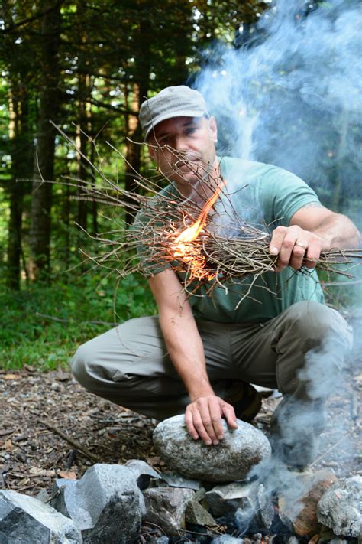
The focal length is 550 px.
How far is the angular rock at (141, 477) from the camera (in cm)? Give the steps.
Opposite edges: (130, 460), (147, 488)
Real span: about 16.7 cm
Span in pixels = sqrt((147 - 130)^2 + (488 - 460)^2) = 33 px
Depth = focal length * real span / span in pixels = 550 * 16.7 / 33 = 278.3 cm
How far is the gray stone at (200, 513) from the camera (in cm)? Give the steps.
Opposite edges: (189, 501), (214, 526)
Real span: about 16.5 cm
Span in pixels = sqrt((214 - 189)^2 + (526 - 501)^2) = 35 px
Depth = focal length * real span / span in pixels = 550 * 16.5 / 35 = 259.3 cm
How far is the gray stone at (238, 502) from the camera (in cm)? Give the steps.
Opposite edges: (203, 504), (273, 505)
Real span: about 33.2 cm
Span in pixels = sqrt((273 - 203)^2 + (505 - 504)^2) = 70 px
Depth = focal length * real span / span in pixels = 550 * 33.2 / 70 = 260.9 cm
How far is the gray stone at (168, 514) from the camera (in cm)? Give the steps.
Opposite edges: (143, 493), (194, 493)
Real span: about 23.9 cm
Span in pixels = 194 - 143 = 51 px
Depth = focal length * real span / span in pixels = 550 * 23.9 / 51 = 257.7 cm
